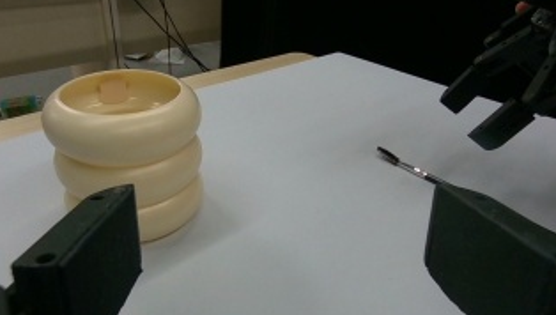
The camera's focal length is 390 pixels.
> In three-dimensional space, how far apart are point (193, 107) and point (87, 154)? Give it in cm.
7.4
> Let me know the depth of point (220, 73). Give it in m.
0.638
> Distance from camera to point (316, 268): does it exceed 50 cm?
Nope
